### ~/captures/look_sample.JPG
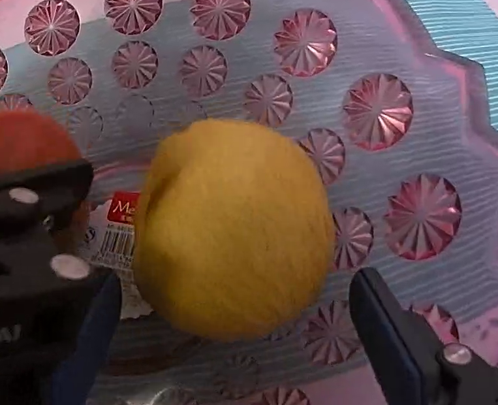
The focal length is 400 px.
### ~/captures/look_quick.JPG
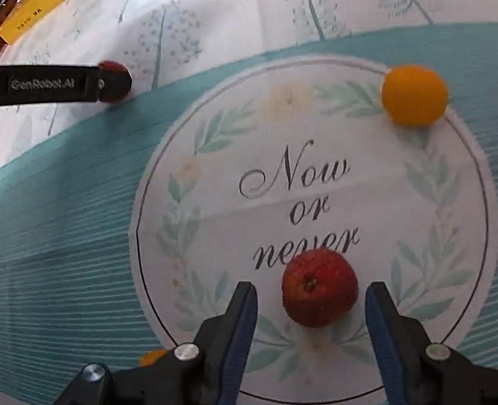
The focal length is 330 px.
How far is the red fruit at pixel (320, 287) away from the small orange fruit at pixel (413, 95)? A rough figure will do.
99 mm
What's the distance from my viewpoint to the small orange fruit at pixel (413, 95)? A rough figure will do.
132 mm
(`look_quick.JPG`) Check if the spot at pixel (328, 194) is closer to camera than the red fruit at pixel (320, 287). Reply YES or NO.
NO
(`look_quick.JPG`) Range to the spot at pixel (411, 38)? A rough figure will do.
173 mm
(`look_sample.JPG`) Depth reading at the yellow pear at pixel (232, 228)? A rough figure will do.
97 mm
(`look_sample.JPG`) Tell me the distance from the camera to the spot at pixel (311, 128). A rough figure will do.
155 mm
